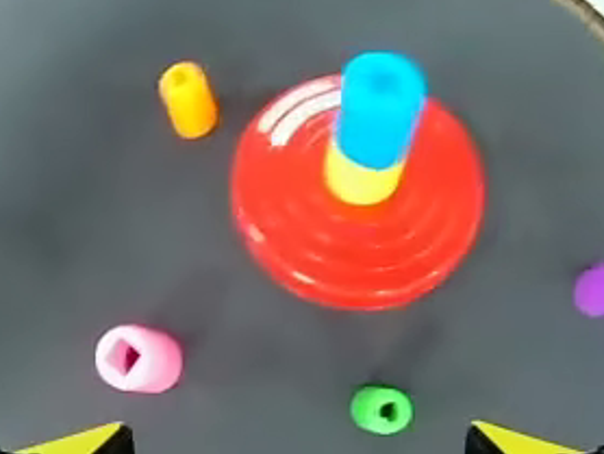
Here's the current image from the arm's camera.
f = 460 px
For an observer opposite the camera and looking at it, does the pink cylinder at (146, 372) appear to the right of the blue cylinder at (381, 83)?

yes

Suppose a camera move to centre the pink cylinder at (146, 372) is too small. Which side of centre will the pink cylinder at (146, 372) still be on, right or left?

left

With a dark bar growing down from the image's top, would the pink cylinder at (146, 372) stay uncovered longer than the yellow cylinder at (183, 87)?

yes

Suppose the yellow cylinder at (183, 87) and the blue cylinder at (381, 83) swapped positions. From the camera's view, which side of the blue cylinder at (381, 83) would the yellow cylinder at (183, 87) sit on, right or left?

right

